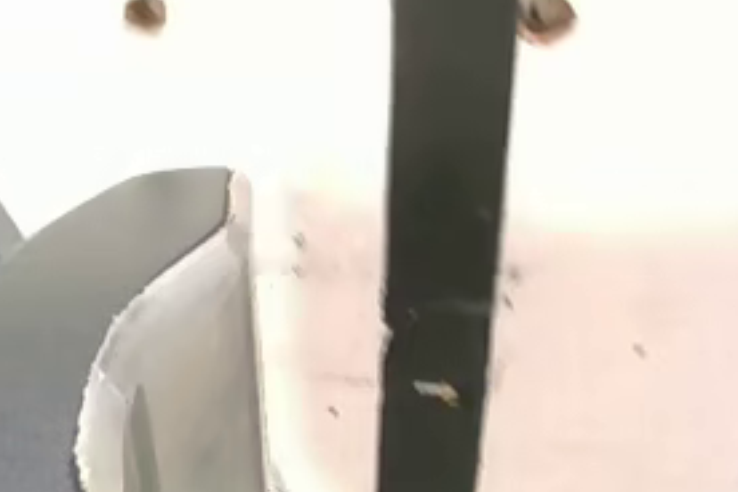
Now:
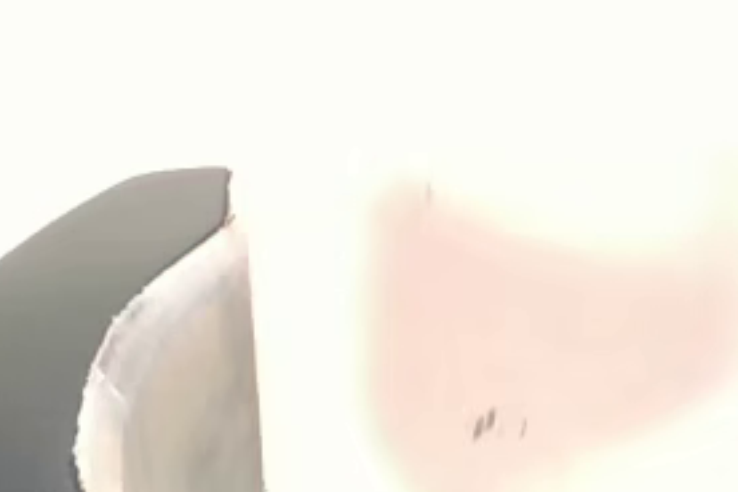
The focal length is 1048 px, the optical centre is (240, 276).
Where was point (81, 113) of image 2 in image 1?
out of view
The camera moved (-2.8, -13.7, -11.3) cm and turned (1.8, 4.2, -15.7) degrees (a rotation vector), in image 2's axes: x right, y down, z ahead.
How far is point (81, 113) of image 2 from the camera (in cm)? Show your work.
Same point in image 1: out of view, so can't triangulate
Depth by eye ≈ 23.8 cm
